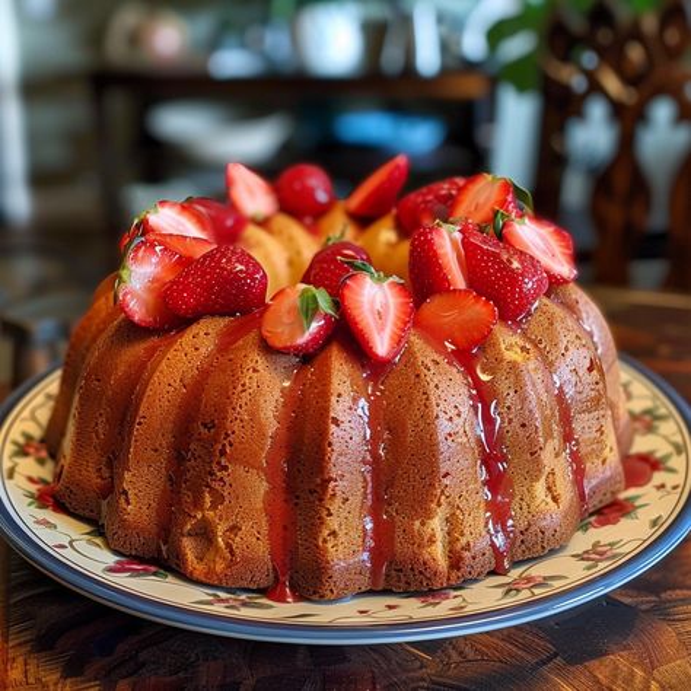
The depth of the cake at <336, 397> is 0.602 meters.
The depth of pixel <532, 379> is 0.628 meters.
The depth of the strawberry at <217, 285> is 0.623 meters.
